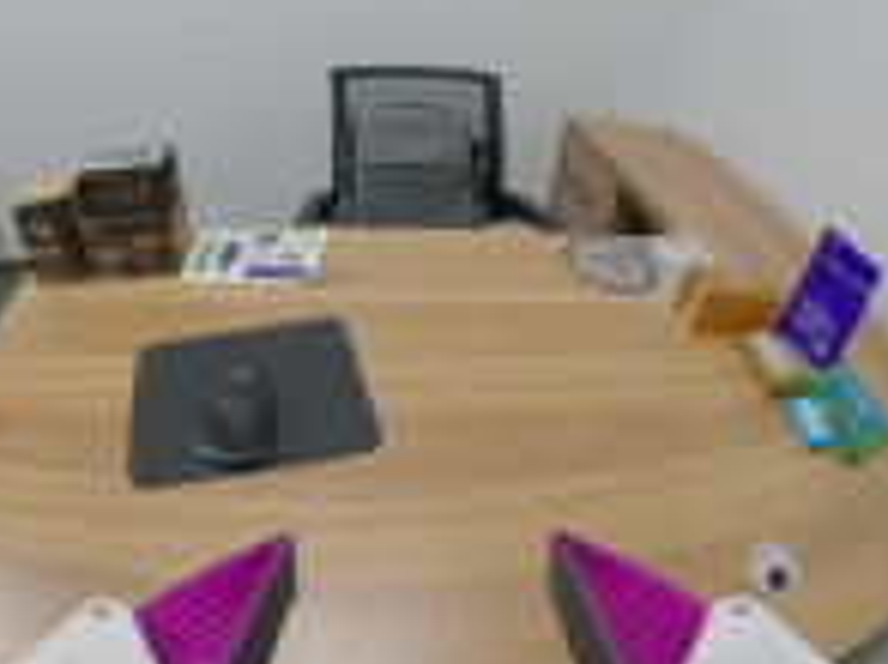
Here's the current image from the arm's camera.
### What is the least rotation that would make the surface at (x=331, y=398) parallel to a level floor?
0 degrees

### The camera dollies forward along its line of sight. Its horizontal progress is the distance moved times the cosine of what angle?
40 degrees

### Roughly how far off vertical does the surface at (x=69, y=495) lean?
90 degrees

